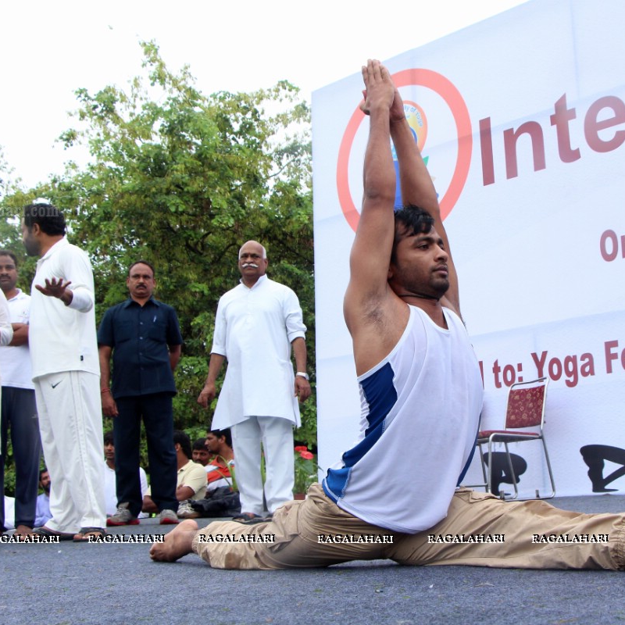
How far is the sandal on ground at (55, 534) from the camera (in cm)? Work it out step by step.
Endpoints: (33, 530), (72, 540)
Real size ≈ 20.1 cm
Apparent size = sqrt((72 - 33)^2 + (540 - 530)^2) = 40 px
Focal length ≈ 840 px
Distance from the camera = focal length * real size / apparent size = 840 * 20.1 / 40 = 422.1 cm
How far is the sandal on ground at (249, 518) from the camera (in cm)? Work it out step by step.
Endpoints: (232, 518), (270, 520)
Real size ≈ 22.5 cm
Apparent size = sqrt((270 - 232)^2 + (520 - 518)^2) = 38 px
Distance from the camera = focal length * real size / apparent size = 840 * 22.5 / 38 = 497.4 cm
